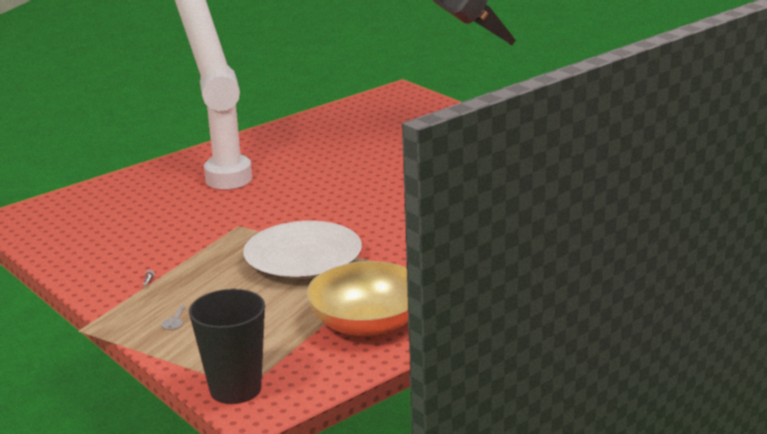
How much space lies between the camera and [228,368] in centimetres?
144.3

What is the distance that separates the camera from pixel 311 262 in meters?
1.771

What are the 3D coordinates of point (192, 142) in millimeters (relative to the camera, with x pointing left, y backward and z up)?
(583, -3825, 228)

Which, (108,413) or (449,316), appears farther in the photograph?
(108,413)

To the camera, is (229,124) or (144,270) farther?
(229,124)

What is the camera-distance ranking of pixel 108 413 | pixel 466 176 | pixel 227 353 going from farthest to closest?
1. pixel 108 413
2. pixel 227 353
3. pixel 466 176

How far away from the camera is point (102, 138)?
3.878m

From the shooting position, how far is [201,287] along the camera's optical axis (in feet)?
5.661

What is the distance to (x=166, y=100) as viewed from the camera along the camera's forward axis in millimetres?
4153

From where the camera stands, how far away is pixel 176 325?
5.360ft

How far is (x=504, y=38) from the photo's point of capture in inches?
77.72

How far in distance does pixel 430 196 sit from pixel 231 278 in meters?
0.822

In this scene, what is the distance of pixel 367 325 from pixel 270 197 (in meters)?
0.488

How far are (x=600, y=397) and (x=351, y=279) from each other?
535 mm

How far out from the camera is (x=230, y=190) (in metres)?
2.009

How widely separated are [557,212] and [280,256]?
0.776 m

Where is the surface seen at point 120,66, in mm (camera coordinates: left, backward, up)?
(938, -4480, 538)
